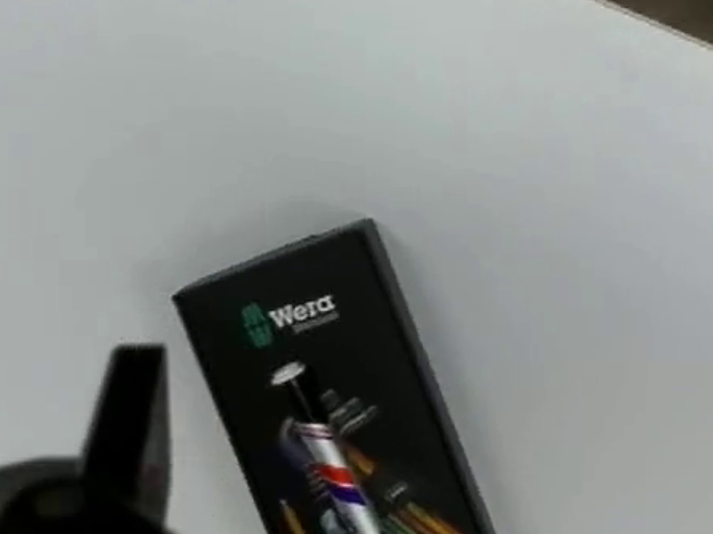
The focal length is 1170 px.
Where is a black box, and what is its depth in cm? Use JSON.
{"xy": [302, 332], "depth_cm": 53.0}
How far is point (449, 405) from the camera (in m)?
0.557
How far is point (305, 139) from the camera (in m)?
0.549
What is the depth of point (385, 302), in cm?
52.1
